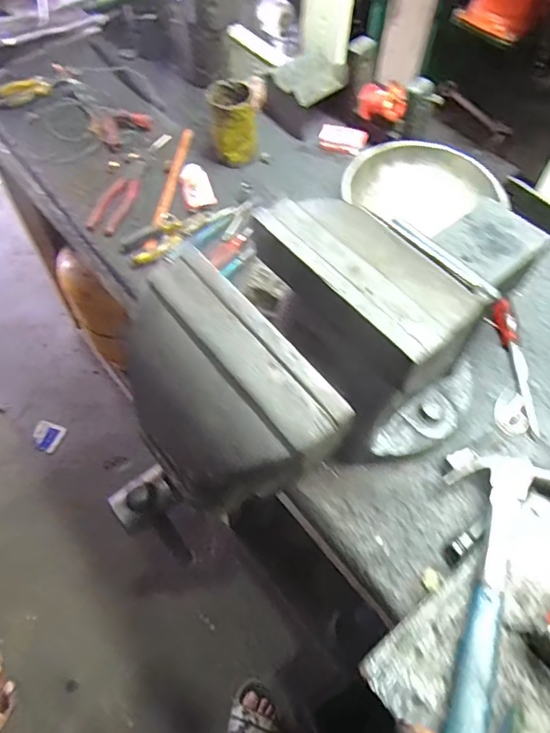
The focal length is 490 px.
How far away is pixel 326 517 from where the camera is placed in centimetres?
57.0

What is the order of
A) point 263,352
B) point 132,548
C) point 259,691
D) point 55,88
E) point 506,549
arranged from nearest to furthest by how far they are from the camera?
point 263,352 < point 506,549 < point 55,88 < point 259,691 < point 132,548

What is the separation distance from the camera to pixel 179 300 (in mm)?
388

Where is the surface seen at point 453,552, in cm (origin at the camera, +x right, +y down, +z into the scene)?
(19.7, 20.5, 54.4)

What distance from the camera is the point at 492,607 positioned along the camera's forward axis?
0.48m

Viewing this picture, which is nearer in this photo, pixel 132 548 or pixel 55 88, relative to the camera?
pixel 55 88

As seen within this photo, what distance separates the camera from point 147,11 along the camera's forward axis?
102.8 centimetres

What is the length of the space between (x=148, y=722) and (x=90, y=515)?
522 mm

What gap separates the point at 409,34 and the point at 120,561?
157.1cm

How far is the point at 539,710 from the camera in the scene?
0.44 meters

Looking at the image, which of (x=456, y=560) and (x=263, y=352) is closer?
(x=263, y=352)

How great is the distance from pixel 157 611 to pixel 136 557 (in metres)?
0.14

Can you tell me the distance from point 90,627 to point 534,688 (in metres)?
1.12

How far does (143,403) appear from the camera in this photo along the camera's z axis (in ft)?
1.40

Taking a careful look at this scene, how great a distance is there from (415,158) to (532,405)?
455 mm

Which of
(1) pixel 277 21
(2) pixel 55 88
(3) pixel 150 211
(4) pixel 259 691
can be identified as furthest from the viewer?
(1) pixel 277 21

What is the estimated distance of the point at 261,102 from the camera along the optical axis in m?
0.94

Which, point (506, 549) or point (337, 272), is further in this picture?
point (506, 549)

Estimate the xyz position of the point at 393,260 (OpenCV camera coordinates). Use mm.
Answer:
(106, -95, 442)

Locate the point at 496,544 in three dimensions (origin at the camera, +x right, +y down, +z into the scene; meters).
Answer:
(0.237, 0.191, 0.527)

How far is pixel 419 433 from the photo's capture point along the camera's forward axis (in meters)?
0.59

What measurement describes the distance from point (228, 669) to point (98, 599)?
0.38m

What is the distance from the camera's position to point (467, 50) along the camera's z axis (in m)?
1.68
